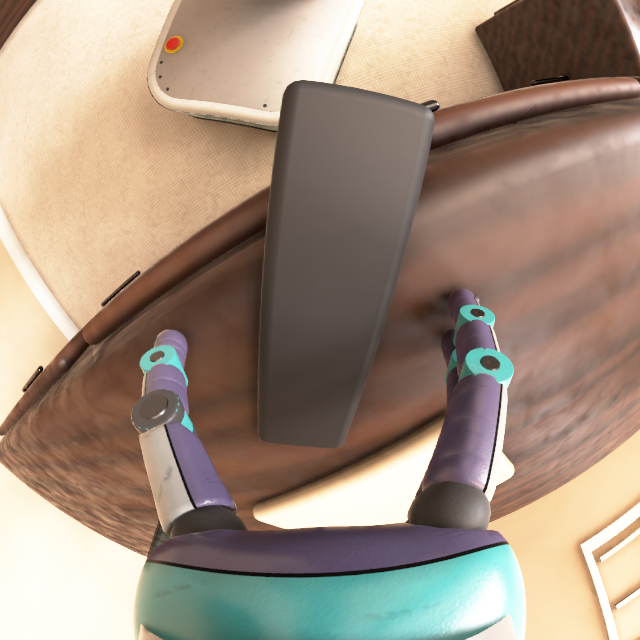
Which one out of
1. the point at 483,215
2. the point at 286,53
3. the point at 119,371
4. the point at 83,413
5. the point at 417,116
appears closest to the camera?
the point at 417,116

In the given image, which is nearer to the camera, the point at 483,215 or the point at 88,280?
the point at 483,215

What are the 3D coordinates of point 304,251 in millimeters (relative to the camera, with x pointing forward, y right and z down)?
(94, -5, -23)

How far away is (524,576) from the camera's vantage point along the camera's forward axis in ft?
1.728

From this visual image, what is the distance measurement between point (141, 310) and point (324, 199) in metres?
0.173

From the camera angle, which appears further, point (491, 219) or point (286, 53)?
point (286, 53)

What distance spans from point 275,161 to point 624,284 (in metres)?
0.217

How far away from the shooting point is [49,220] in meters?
0.761

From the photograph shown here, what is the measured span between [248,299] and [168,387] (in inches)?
1.96

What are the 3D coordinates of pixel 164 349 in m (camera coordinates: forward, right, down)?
(0.101, -0.060, 0.011)

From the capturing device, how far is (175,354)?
3.88 inches

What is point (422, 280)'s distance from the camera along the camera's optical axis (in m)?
0.113

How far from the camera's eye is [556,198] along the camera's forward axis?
91 mm

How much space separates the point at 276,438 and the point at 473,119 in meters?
0.206

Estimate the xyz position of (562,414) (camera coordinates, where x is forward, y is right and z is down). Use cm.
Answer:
(17.7, 20.7, 8.1)

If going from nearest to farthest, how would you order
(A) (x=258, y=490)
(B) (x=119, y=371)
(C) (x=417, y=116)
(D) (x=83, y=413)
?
(C) (x=417, y=116) < (B) (x=119, y=371) < (D) (x=83, y=413) < (A) (x=258, y=490)

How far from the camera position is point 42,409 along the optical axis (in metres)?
0.178

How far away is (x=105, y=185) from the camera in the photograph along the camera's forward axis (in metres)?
0.733

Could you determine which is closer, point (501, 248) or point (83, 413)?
point (501, 248)

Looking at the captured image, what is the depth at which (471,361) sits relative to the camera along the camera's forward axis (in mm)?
71

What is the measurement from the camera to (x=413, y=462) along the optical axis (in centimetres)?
15.5

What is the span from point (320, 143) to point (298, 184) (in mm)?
15

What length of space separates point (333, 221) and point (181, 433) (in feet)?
0.254
